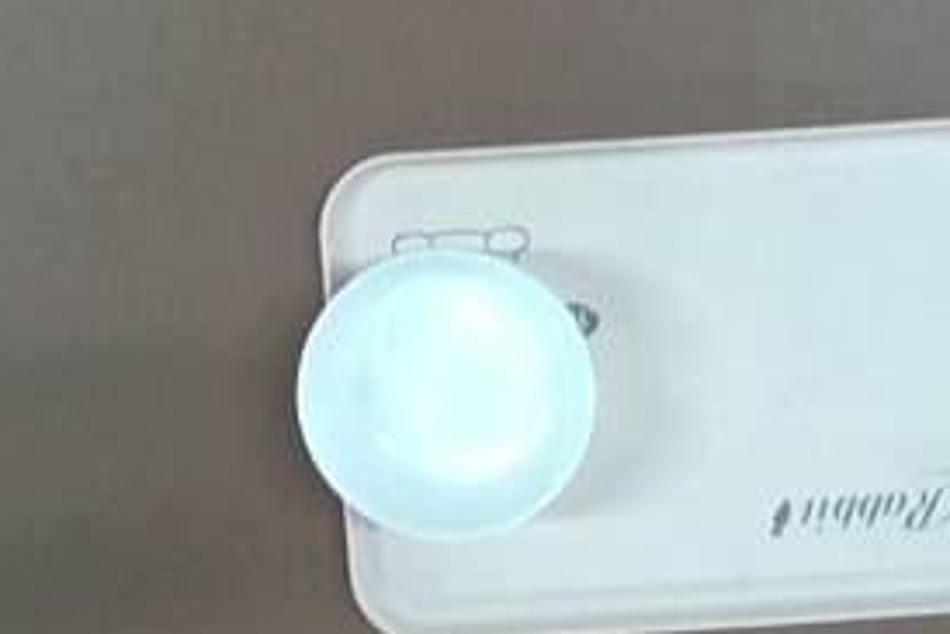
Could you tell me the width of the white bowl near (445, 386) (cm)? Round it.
approx. 12 cm
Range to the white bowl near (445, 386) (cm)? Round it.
approx. 58 cm
